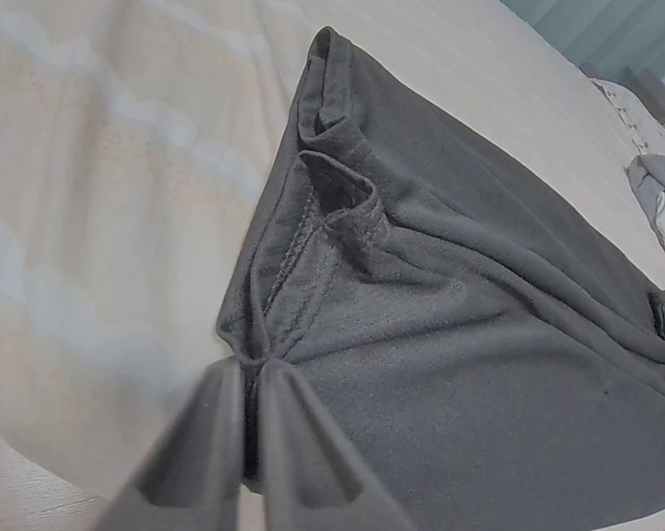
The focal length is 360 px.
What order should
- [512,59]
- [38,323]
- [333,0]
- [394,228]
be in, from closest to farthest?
[38,323] → [394,228] → [333,0] → [512,59]

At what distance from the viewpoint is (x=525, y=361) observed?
0.169m

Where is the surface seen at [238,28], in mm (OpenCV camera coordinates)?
(-46, -124, 159)

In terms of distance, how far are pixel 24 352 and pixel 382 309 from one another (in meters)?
0.114

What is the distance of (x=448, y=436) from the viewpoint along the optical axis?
13.2 centimetres

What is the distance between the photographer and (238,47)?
15.4cm

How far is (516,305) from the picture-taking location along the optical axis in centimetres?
18.6

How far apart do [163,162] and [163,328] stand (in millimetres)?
56

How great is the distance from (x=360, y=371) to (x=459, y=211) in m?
0.102

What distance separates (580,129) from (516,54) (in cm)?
16.7

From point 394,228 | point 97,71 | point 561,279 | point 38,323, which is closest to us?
point 38,323

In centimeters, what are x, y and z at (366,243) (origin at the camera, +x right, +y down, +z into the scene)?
(1.3, -0.8, 13.9)

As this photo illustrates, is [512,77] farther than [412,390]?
Yes

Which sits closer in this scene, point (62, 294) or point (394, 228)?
point (62, 294)

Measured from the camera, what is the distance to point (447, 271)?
0.532ft

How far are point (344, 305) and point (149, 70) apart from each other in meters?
0.120

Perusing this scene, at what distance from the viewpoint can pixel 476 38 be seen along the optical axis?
43.6 cm

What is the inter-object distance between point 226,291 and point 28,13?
0.144m

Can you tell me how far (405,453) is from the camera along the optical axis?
0.399ft

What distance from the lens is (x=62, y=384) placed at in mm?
79

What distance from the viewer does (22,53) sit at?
0.087m

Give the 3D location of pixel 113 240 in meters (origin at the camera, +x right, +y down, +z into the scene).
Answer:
(-0.062, -0.005, 0.092)
